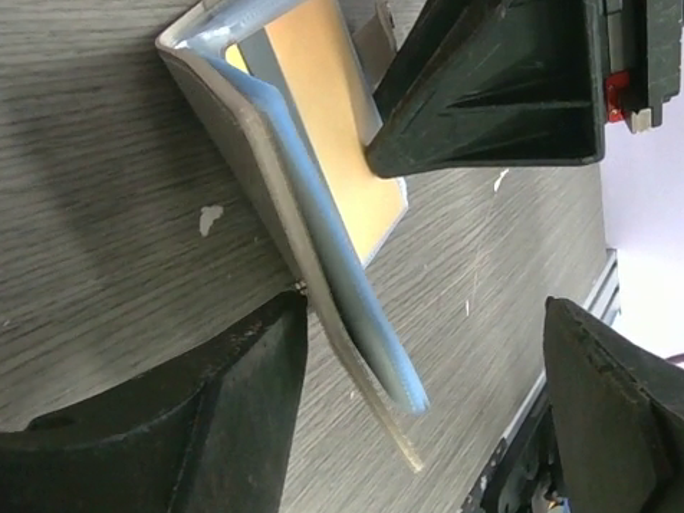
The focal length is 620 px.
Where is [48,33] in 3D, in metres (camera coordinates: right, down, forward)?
(-0.064, -0.049, 0.145)

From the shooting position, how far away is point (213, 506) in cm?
8.8

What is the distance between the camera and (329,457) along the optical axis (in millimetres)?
231

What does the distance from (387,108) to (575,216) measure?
34.4 centimetres

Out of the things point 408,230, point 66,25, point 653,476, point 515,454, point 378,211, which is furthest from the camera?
point 515,454

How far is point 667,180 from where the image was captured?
595 millimetres

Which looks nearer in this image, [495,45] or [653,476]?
[653,476]

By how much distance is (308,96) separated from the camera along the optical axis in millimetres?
192

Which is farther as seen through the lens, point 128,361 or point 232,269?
point 232,269

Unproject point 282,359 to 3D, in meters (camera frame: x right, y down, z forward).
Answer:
(-0.011, 0.020, 0.125)

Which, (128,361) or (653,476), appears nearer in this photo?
(653,476)

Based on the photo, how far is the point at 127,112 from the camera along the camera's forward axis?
161mm

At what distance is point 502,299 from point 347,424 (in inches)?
6.67

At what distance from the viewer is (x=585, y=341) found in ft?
0.343

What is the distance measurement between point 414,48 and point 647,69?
0.081 meters

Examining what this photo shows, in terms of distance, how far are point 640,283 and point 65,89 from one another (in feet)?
2.111

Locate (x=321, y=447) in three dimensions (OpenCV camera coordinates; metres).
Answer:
(-0.006, 0.068, 0.227)

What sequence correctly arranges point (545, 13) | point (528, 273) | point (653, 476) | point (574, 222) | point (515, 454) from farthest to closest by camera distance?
point (574, 222) > point (528, 273) > point (515, 454) > point (545, 13) > point (653, 476)

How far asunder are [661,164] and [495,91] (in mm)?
490

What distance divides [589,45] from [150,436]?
149 mm

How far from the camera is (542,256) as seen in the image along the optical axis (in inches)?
17.32

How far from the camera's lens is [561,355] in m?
0.119

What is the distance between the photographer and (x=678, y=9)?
15.4 centimetres
